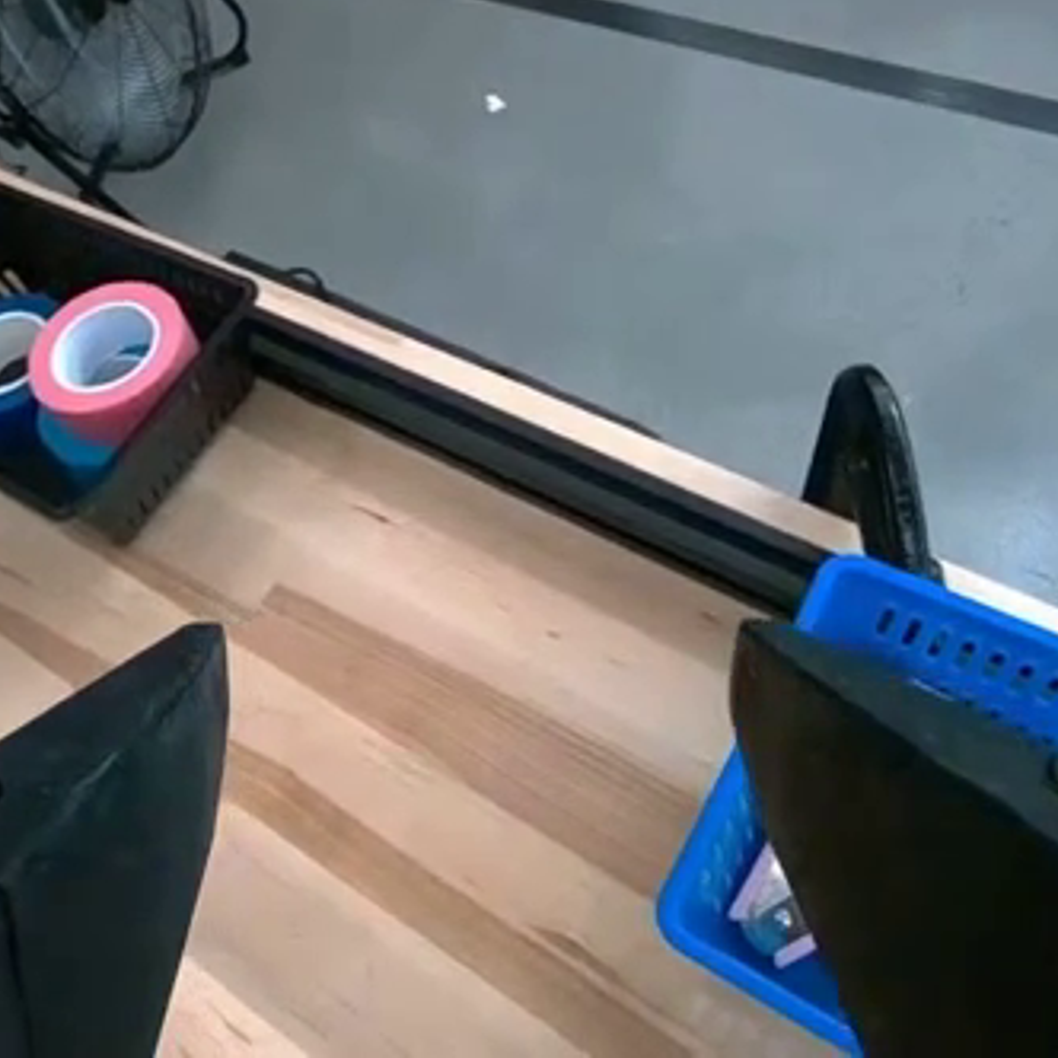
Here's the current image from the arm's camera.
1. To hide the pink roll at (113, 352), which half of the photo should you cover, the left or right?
Left
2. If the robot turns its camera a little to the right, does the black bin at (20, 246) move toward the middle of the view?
No
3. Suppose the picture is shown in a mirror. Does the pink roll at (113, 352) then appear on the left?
No
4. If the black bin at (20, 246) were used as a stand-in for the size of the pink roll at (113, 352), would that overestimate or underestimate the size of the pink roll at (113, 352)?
Overestimate
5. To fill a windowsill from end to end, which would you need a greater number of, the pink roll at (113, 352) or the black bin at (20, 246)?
The pink roll
